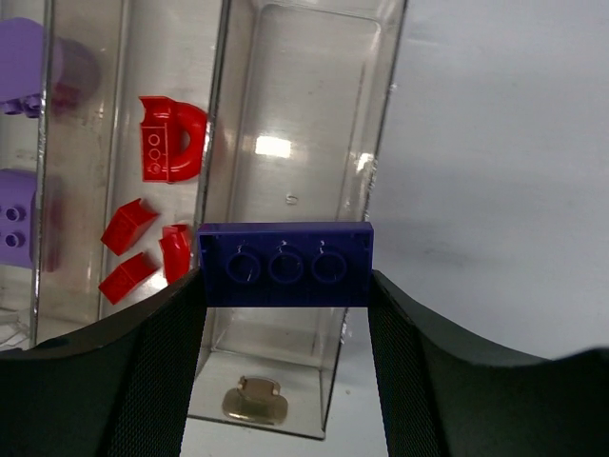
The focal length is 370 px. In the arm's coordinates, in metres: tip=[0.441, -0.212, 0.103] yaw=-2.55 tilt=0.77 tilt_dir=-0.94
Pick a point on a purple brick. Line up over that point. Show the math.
Purple brick: at (285, 264)
Spot straight below the gripper: (288, 275)
Gap right in the image ≈ 0.001 m
Gap up in the image ≈ 0.009 m
Image right, in the arm's axes = (cos(yaw), sin(yaw)) = (cos(-2.55), sin(-2.55)) = (-0.830, -0.558)
Image up, in the arm's axes = (-sin(yaw), cos(yaw)) = (0.558, -0.830)
Move = gap right * image right + gap up * image up = 0.001 * (-0.830, -0.558) + 0.009 * (0.558, -0.830) = (0.004, -0.008) m
Target = tip + move = (0.441, -0.212) + (0.004, -0.008) = (0.445, -0.220) m
Distance to move = sqrt(0.004^2 + (-0.008)^2) = 0.009 m
Lined up before the move (within 0.02 m)? 0.009 < 0.02, so yes
